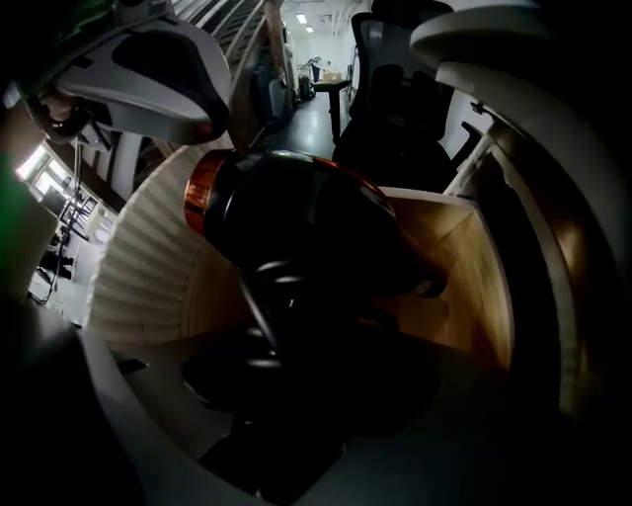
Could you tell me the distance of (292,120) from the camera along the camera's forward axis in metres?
1.549

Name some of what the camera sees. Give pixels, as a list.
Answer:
- white ribbed panel [137, 266]
- open wooden drawer [464, 247]
- black hair dryer [295, 228]

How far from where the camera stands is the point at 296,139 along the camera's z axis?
4.510ft

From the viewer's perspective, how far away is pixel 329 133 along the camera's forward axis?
1415 mm
